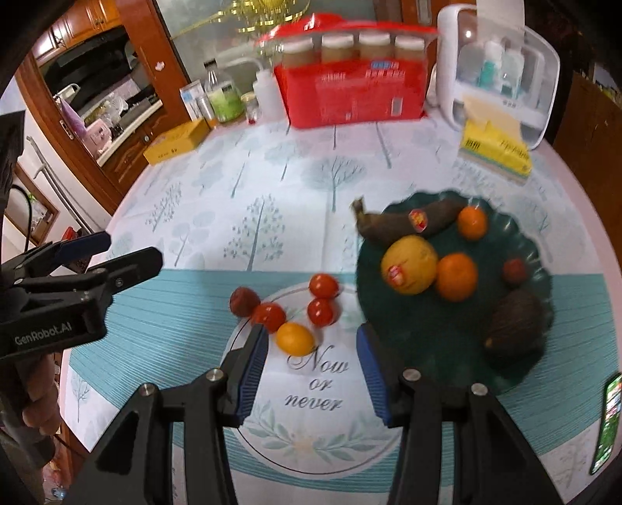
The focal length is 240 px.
How much distance separates the camera from the spot at pixel (217, 260)?
Answer:
29.5 centimeters.
Would you say the spot at pixel (319, 360) lies more than 10 centimeters from where the camera is?
Answer:
Yes.
Say which is nearer to the lens: the spot at pixel (145, 136) or the spot at pixel (479, 290).
Answer:
The spot at pixel (479, 290).
